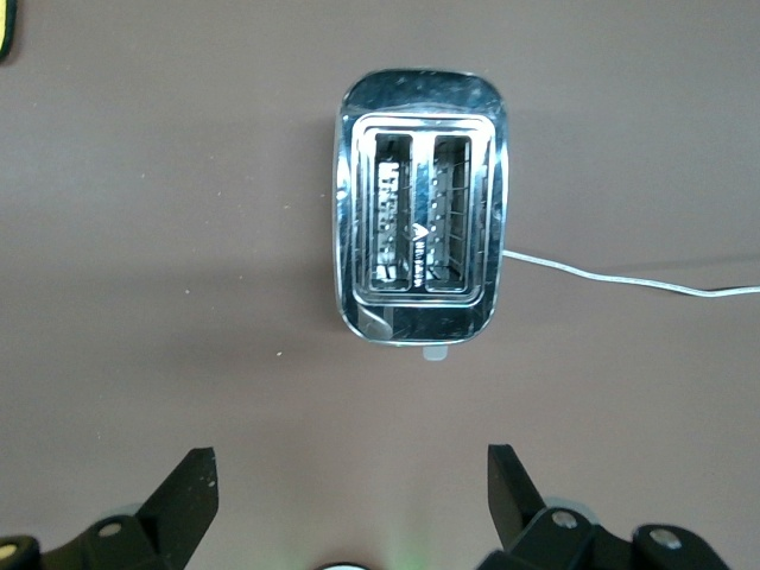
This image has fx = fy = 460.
* **est. length of the chrome-topped toaster at (422, 208):** 24.3cm
* **the chrome-topped toaster at (422, 208) observed depth:** 40.9cm
* **width (the chrome-topped toaster at (422, 208)):** 15.5cm
